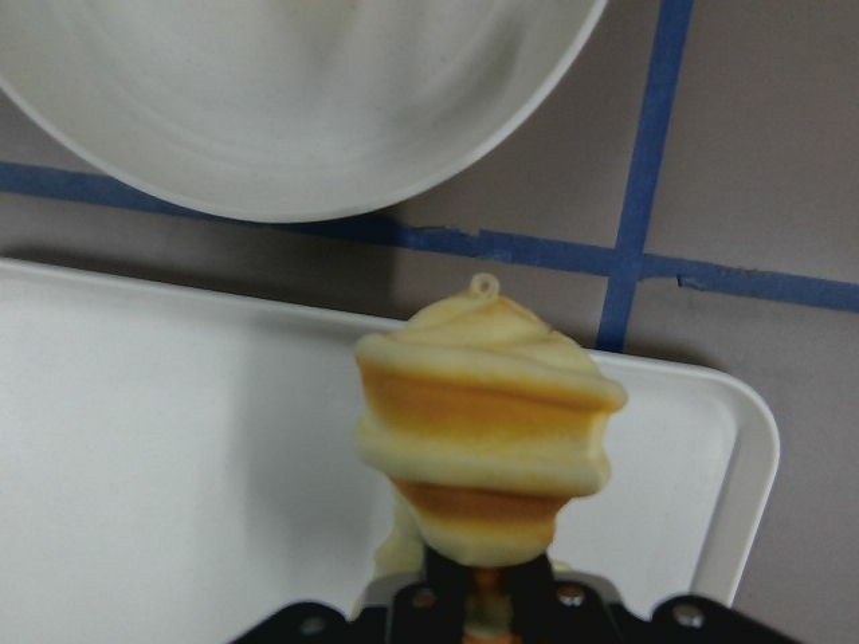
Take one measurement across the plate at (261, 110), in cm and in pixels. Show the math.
Physical span ≈ 14.2 cm
Edge pixels: (24, 110), (532, 110)
Span in pixels = 532 - 24 = 508 px
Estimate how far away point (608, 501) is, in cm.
23.2
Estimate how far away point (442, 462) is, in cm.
12.8
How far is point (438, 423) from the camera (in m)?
0.129
